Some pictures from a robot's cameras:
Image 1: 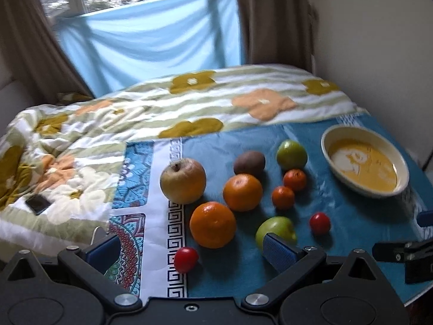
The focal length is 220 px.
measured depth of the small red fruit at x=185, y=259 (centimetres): 27.5
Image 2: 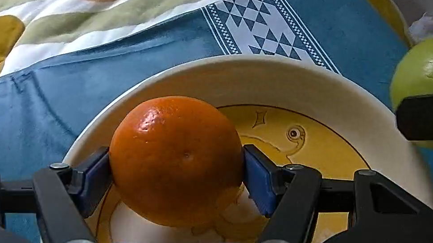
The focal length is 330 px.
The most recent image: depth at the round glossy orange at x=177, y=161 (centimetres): 12.1
